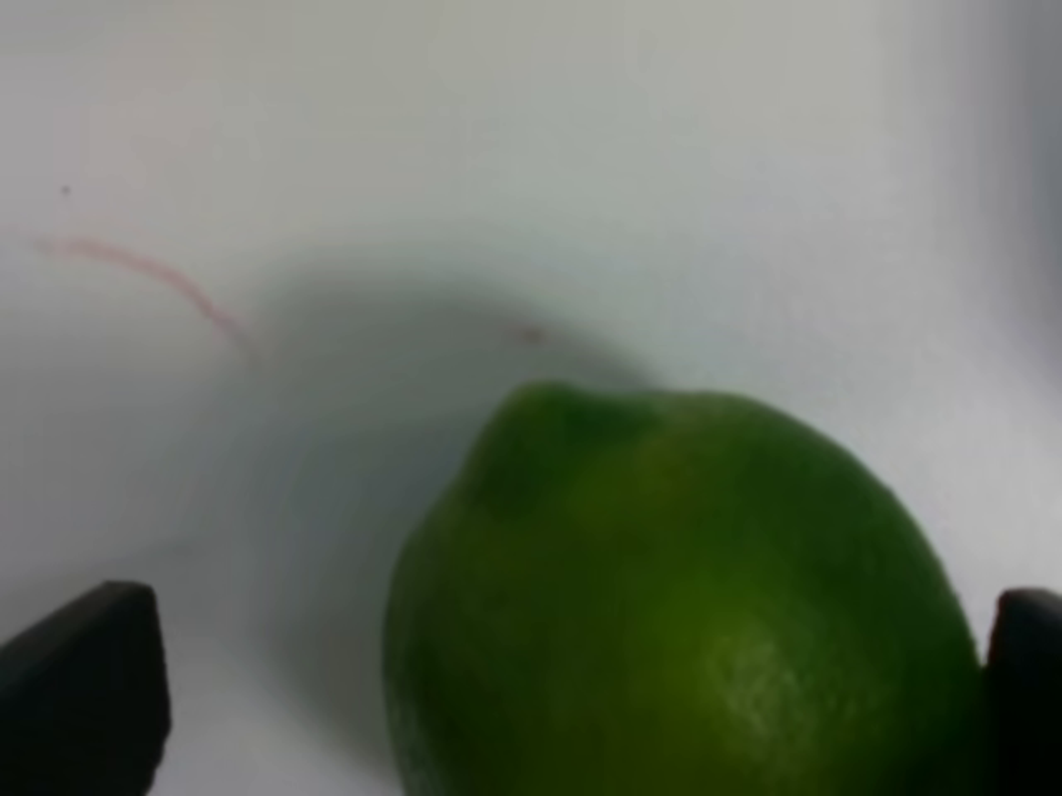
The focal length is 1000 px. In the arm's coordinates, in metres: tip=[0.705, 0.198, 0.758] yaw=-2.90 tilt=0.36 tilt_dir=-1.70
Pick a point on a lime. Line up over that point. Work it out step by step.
Lime: at (681, 604)
Going straight down, the gripper lands at: (567, 649)
Error right in the image ~ 0.005 m
Error up in the image ~ 0.014 m
Image right, in the arm's axes = (cos(yaw), sin(yaw)) = (cos(-2.90), sin(-2.90)) = (-0.971, -0.239)
Image up, in the arm's axes = (-sin(yaw), cos(yaw)) = (0.239, -0.971)
Move = error right * image right + error up * image up = 0.005 * (-0.971, -0.239) + 0.014 * (0.239, -0.971) = (-0.002, -0.015) m
New position = tip + move = (0.705, 0.198) + (-0.002, -0.015) = (0.703, 0.183) m
Distance to move = sqrt((-0.002)**2 + (-0.015)**2) = 0.015 m
Lined up to begin with (within 0.02 m)? 0.015 < 0.02, so yes
